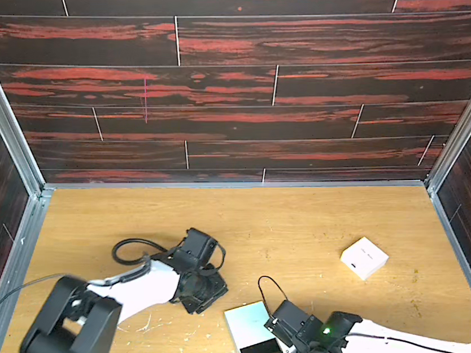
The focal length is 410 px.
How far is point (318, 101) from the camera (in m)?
1.016
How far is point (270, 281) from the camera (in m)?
0.802
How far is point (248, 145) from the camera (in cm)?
113.0
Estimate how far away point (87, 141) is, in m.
1.123
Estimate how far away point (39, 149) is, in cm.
115.3
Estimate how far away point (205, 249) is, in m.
0.793
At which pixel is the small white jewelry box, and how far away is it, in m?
(363, 259), 1.030 m
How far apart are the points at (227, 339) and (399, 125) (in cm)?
70.8
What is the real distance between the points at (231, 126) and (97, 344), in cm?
73.7
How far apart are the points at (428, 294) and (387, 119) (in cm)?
45.3
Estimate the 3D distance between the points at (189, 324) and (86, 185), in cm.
56.2
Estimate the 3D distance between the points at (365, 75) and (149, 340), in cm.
78.6
